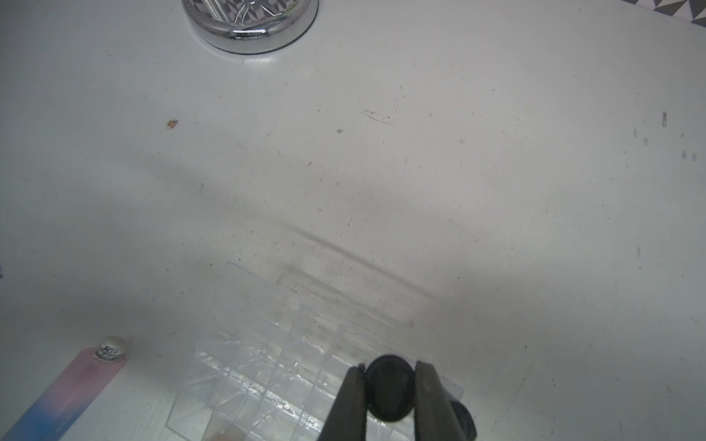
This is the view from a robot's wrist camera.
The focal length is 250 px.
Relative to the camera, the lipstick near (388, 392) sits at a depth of 91 millimetres.
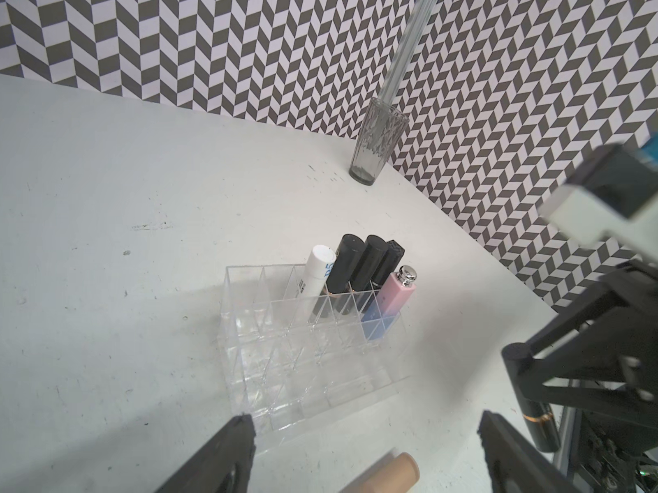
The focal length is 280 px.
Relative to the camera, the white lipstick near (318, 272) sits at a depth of 217 millimetres.
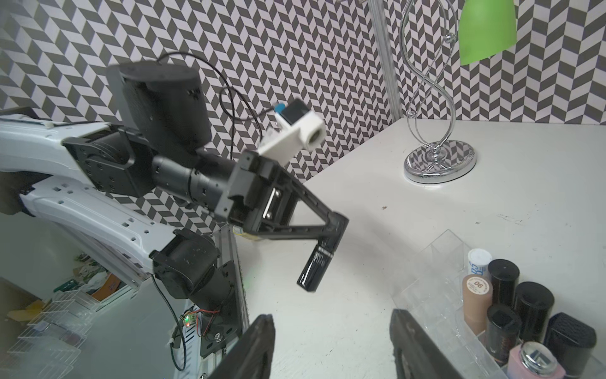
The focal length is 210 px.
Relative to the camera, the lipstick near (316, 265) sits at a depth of 195 millimetres.
